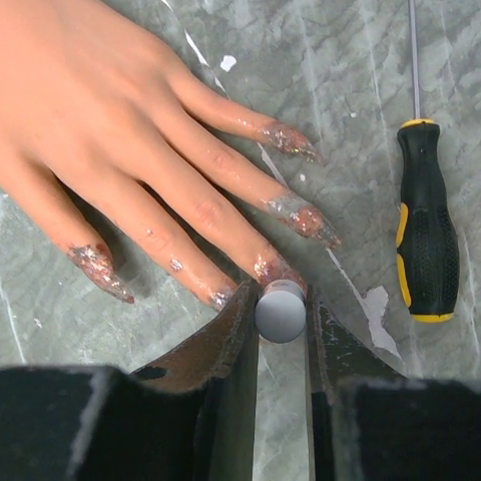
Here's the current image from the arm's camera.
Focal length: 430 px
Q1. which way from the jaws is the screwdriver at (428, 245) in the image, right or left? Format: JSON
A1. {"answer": "right"}

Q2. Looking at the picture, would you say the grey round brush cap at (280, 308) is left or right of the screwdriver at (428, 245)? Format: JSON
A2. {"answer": "left"}

